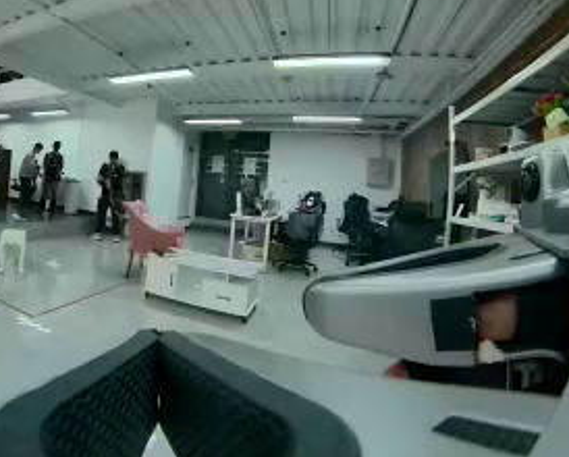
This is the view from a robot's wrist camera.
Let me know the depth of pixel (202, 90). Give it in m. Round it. 5.2 m
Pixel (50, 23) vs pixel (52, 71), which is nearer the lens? pixel (50, 23)
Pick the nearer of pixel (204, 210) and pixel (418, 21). pixel (418, 21)
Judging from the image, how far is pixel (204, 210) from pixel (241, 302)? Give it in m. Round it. 3.9 m
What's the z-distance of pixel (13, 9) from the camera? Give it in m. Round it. 1.9 m
